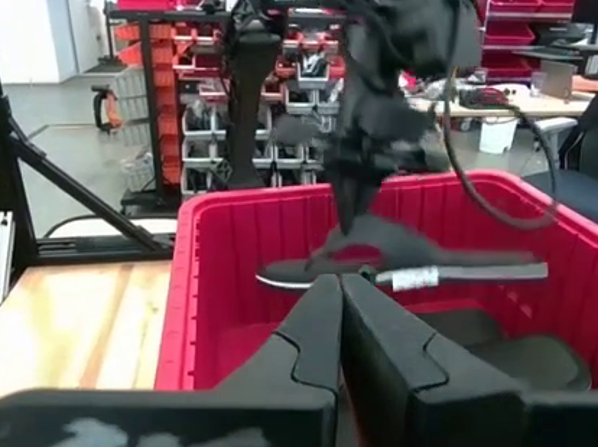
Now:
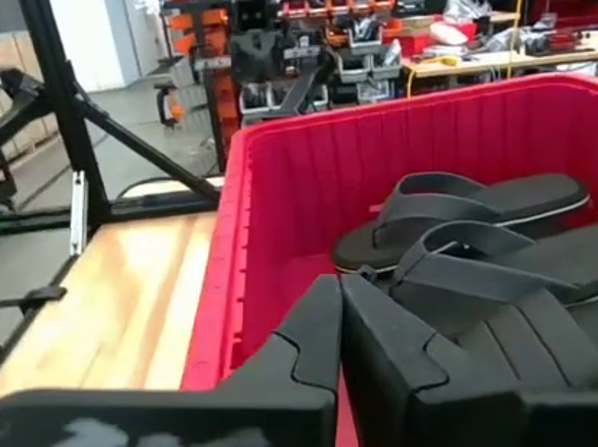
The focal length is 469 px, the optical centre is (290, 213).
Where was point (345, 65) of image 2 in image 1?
[292, 97]
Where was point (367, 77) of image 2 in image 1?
[312, 111]
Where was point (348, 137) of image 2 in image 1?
[295, 215]
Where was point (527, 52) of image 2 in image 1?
[461, 103]
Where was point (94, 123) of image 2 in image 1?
[28, 163]
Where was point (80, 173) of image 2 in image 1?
[7, 214]
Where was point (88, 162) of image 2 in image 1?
[18, 203]
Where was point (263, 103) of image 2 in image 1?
[206, 126]
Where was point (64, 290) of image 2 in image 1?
out of view
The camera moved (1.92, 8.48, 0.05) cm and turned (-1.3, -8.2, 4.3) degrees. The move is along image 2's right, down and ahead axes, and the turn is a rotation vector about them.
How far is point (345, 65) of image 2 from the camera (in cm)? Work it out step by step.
In image 1: (292, 97)
Lens distortion: small
With the camera's turn undone = (292, 97) rotated by (1.3, 8.2, -4.3) degrees = (350, 82)
Parallax in y = 82 - 65 = 17 px
Pixels from centre = 82 - 213 = -131 px
Depth = (focal length * move down - pixels from centre * move ahead) / parallax = (469 * 8.48 - (-131) * 0.05) / 17 = (3977.12 - (-6.55)) / 17 = 3983.67 / 17 = 234.3 cm
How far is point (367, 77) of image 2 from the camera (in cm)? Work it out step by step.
In image 1: (312, 111)
Lens distortion: small
With the camera's turn undone = (312, 111) rotated by (1.3, 8.2, -4.3) degrees = (372, 94)
Parallax in y = 94 - 77 = 17 px
Pixels from centre = 94 - 213 = -119 px
Depth = (focal length * move down - pixels from centre * move ahead) / parallax = (469 * 8.48 - (-119) * 0.05) / 17 = (3977.12 - (-5.95)) / 17 = 3983.07 / 17 = 234.3 cm
